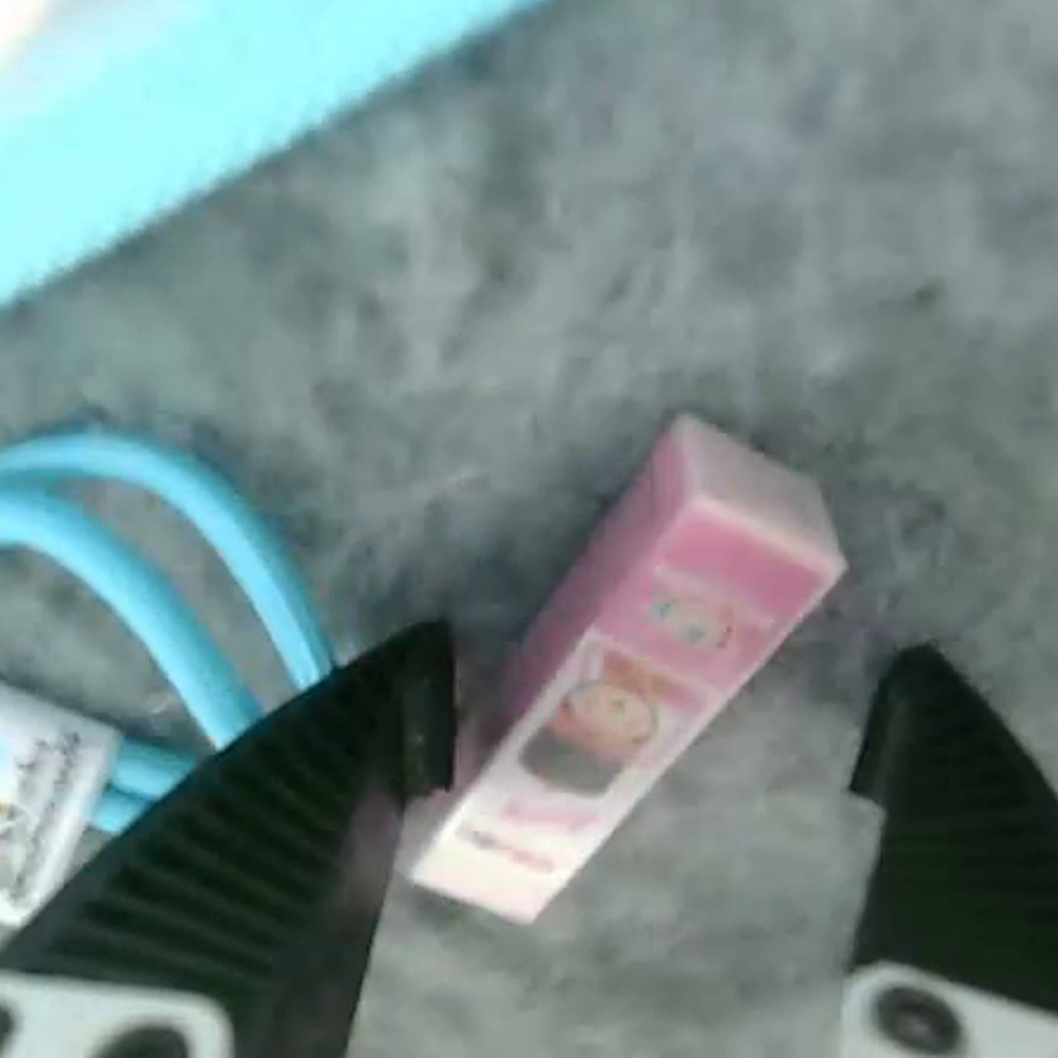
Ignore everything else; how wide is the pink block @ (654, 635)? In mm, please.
21 mm.

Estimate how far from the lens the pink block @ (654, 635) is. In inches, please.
4.0 in.

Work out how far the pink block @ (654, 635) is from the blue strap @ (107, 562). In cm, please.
5.7 cm.

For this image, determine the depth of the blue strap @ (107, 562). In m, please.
0.112 m.

